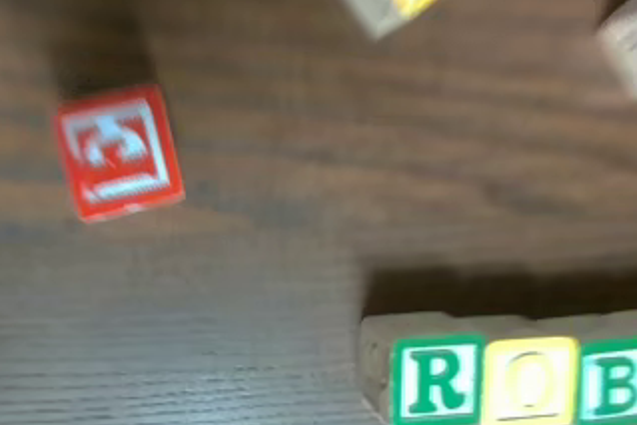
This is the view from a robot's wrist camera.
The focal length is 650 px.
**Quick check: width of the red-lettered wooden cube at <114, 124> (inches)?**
1.1 in.

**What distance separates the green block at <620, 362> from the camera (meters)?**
0.205 m.

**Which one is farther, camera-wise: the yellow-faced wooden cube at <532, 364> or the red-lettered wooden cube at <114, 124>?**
The yellow-faced wooden cube.

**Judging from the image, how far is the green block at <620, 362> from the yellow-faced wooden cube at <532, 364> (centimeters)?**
3.1 cm.

